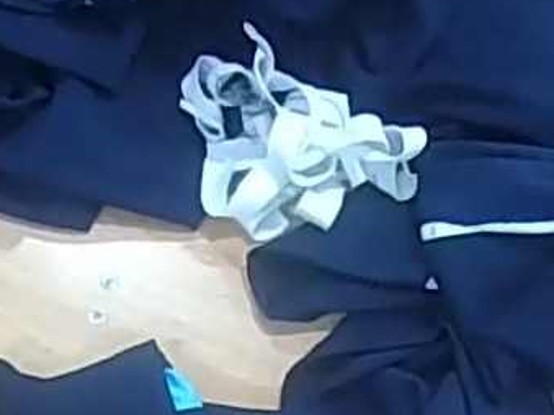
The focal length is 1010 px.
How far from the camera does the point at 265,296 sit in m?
0.59

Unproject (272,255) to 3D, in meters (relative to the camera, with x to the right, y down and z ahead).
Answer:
(-0.003, 0.029, 0.602)

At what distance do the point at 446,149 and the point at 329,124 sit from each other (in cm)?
7.6

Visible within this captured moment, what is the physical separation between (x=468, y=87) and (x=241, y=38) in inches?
5.85

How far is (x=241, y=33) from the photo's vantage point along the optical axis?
0.63m

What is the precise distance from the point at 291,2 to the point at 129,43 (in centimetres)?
10.9

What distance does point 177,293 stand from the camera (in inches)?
23.66

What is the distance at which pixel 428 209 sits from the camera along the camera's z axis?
600 mm

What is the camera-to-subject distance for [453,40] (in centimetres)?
65.3

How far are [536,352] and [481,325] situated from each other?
0.106ft

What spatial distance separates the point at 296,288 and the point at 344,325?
0.123 ft

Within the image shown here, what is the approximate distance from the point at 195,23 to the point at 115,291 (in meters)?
0.18

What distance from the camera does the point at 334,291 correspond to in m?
0.59

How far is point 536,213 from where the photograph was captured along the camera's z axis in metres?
0.56

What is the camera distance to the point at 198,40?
63.7cm

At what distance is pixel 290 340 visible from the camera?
1.869ft

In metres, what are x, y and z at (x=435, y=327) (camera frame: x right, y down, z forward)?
(0.089, 0.067, 0.559)

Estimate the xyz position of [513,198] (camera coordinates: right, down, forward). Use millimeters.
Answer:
(135, -5, 569)
